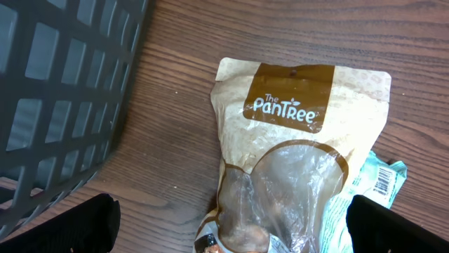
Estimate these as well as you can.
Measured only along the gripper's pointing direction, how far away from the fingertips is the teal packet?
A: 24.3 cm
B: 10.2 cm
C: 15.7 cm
B
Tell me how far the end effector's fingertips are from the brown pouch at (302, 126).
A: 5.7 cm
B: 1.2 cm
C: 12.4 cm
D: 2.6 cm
C
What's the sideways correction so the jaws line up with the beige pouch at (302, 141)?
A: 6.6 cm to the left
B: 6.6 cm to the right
B
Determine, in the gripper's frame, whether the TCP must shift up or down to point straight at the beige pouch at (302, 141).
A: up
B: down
B
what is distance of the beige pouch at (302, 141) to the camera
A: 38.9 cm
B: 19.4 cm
B
